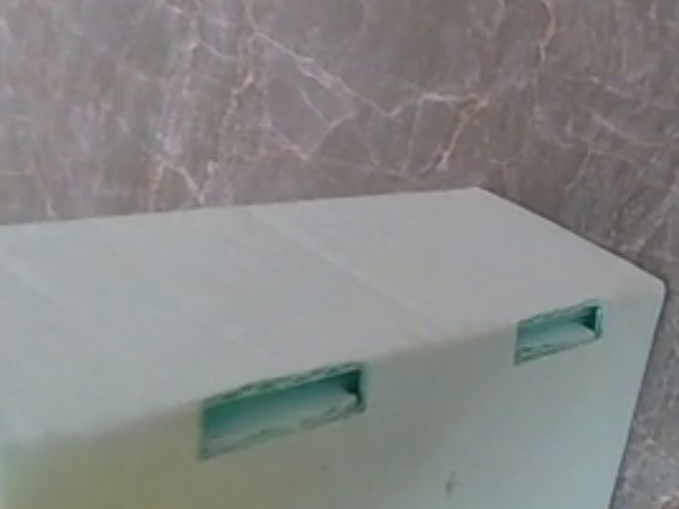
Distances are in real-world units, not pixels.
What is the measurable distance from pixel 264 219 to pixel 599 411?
55 millimetres

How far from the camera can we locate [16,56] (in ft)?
0.90

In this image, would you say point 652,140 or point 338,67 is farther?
point 338,67

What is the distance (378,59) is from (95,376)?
0.11 meters

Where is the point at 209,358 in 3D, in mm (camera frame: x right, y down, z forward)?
(-12, 10, 97)

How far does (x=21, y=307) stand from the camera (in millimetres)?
100

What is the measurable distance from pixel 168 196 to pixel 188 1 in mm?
43

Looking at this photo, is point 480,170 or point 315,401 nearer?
point 315,401

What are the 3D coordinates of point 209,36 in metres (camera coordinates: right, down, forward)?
(-0.026, -0.046, 0.218)

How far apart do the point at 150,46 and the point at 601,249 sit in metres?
0.12

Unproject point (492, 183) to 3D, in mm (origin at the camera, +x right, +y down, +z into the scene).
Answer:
(26, -12, 167)

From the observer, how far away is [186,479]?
92mm

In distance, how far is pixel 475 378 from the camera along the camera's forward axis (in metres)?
0.12

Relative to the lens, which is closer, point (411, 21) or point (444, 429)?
point (444, 429)

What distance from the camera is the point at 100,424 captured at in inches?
3.36

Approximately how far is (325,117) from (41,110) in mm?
103

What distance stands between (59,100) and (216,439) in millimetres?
186

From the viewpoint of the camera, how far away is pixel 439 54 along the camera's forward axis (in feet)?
0.57

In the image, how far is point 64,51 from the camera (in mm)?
258

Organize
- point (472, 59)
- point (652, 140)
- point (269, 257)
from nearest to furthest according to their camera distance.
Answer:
point (269, 257) → point (652, 140) → point (472, 59)

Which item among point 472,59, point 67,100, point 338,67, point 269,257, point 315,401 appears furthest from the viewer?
point 67,100

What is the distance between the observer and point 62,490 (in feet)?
0.28

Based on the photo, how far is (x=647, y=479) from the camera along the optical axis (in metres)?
0.15
